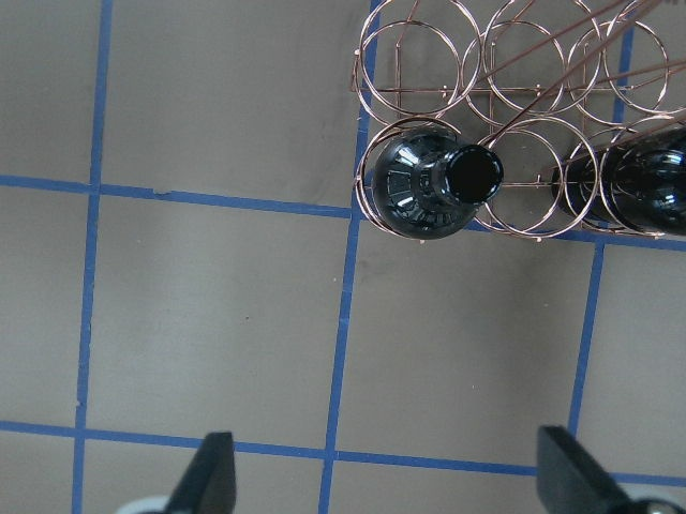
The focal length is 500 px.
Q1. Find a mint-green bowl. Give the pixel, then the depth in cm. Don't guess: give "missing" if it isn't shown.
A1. missing

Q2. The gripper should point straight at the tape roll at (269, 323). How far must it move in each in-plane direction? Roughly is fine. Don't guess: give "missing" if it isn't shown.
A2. missing

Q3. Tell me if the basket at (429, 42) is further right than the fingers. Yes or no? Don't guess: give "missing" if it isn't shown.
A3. yes

